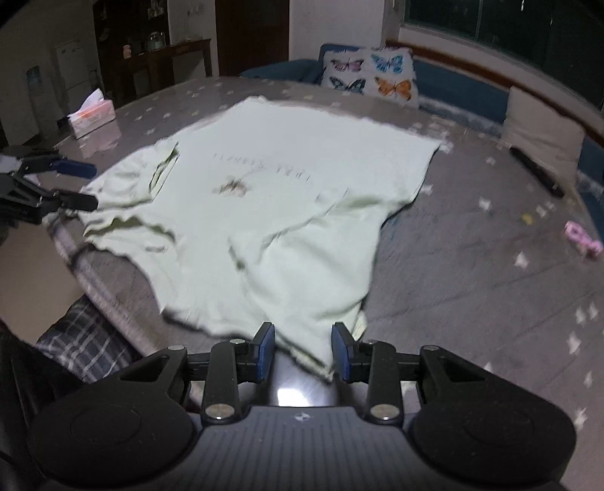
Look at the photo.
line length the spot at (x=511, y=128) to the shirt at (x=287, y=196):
1763mm.
